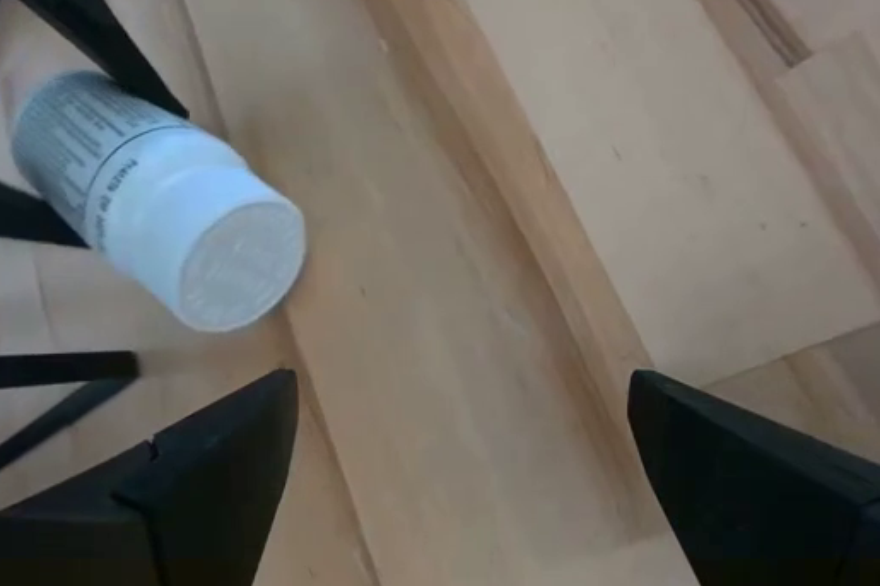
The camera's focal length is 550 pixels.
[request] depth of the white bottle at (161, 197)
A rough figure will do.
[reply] 142 mm from the camera.
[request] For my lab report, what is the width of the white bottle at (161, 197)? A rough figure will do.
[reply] Probably around 43 mm.
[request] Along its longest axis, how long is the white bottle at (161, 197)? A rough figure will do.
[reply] I make the white bottle at (161, 197) about 97 mm.
